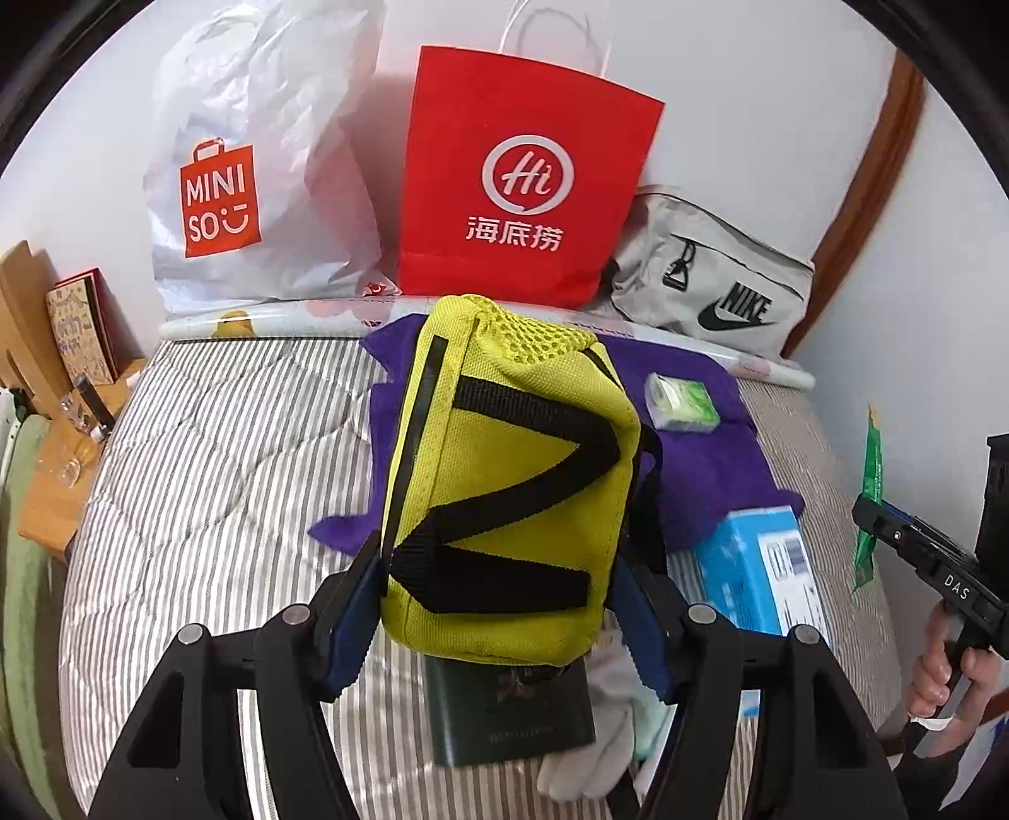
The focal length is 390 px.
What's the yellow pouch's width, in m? 0.060 m
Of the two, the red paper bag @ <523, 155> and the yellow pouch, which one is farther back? the red paper bag
